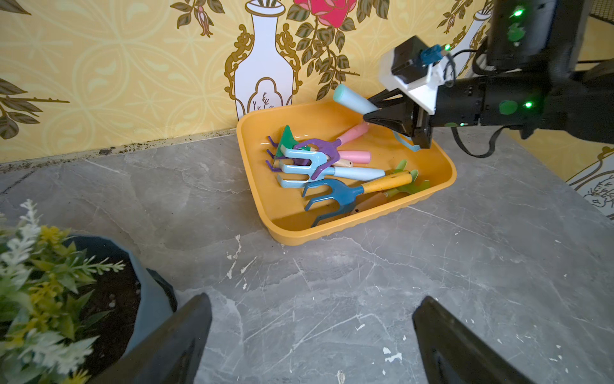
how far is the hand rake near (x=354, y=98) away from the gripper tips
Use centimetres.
Estimated at 28 cm.
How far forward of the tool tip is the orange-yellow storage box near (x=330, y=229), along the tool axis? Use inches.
Approximately 7 in.
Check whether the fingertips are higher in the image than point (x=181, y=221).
No.
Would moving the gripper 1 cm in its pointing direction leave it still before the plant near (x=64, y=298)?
yes
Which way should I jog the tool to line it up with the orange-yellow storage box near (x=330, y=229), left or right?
Right, that's it.
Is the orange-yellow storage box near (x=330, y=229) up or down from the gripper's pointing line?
You'd move down.
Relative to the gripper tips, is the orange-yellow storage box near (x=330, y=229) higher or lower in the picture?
The orange-yellow storage box near (x=330, y=229) is higher in the picture.
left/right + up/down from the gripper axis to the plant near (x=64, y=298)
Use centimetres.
Move 16 cm to the left and 4 cm down.
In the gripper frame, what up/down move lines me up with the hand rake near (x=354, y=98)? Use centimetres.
It's 5 cm up in the gripper's frame.
